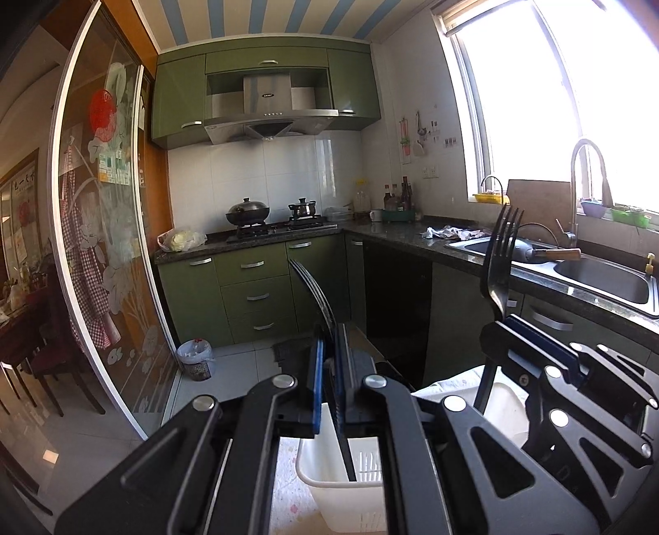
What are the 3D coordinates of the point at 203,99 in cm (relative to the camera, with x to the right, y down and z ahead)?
(-88.6, -122.5, 135.5)

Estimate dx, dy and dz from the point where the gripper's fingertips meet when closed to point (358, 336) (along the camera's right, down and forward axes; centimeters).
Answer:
(21.8, 43.0, 160.9)

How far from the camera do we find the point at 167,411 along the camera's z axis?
105.5 centimetres

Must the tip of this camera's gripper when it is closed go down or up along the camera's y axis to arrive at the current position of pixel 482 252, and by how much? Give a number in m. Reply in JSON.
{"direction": "up", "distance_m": 0.101}

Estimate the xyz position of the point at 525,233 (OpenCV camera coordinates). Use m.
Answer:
(0.851, -0.160, 0.837)

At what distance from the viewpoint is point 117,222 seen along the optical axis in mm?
948

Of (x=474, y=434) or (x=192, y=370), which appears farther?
(x=192, y=370)

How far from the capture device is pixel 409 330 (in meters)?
1.123

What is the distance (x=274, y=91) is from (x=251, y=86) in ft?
0.597

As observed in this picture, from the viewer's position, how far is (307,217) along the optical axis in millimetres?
1859

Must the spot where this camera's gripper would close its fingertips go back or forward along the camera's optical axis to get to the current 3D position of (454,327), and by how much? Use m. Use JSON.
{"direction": "forward", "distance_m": 0.674}

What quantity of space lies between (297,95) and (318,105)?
0.229 meters

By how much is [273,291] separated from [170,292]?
0.711 m

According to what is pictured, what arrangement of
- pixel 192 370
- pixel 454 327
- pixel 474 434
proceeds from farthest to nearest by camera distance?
pixel 192 370, pixel 454 327, pixel 474 434

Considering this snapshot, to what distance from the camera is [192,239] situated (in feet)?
4.957

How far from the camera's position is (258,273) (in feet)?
5.262

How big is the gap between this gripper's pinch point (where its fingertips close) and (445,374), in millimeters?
968

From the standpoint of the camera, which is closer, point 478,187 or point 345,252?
point 478,187

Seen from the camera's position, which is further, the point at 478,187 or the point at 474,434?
the point at 478,187

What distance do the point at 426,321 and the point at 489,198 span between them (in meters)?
0.759

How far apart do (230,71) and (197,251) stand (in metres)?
1.346

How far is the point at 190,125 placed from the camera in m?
1.363

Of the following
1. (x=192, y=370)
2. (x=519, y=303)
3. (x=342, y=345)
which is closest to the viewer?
(x=342, y=345)

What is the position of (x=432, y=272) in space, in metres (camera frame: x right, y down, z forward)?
(0.391, 0.008, 0.889)

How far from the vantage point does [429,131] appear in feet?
4.610

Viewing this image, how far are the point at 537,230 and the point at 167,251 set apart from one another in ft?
6.718

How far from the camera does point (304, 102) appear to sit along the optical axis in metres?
1.888
